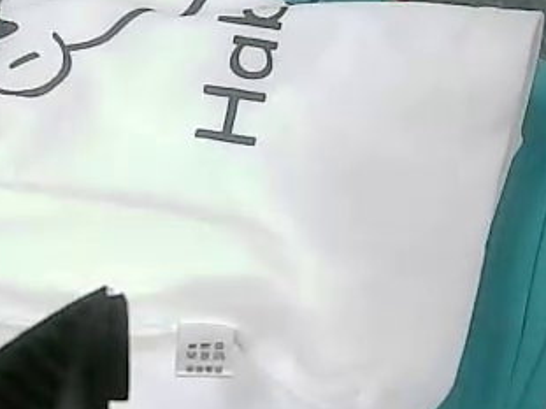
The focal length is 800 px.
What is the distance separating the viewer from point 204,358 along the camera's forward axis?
0.670ft

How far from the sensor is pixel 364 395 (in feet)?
0.664

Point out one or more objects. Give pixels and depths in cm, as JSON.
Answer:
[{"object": "folded white shirt", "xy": [220, 200], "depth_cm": 21.5}, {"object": "teal shirt", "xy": [536, 306], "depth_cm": 24.4}]

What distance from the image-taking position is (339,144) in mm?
219

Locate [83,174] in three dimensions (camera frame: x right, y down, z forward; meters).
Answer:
(-0.053, -0.008, 0.218)

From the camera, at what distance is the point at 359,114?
0.221 metres

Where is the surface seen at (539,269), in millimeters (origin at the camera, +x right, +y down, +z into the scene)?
(78, 19, 246)

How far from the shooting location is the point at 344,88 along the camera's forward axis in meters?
0.223

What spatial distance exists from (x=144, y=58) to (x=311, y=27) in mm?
49

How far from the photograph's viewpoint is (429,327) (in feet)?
0.675

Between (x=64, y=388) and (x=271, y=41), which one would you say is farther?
(x=271, y=41)

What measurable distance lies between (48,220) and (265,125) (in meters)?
0.066

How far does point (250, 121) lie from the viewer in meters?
0.223

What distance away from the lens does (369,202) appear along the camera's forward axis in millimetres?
215

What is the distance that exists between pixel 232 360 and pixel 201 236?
0.034m

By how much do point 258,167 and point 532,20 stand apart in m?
0.083

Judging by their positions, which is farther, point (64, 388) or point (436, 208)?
point (436, 208)
